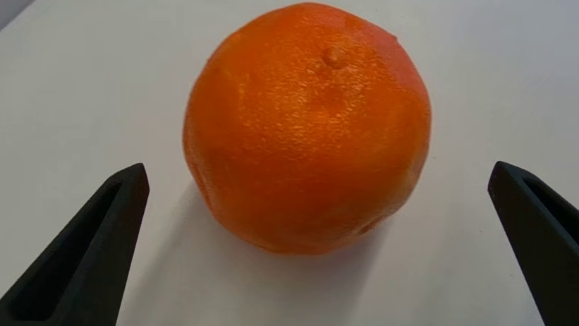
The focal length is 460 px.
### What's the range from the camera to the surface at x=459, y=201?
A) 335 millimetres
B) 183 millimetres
B)

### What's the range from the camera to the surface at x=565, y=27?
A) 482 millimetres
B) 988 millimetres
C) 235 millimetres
C)

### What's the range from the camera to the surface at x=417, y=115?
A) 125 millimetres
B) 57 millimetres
A)

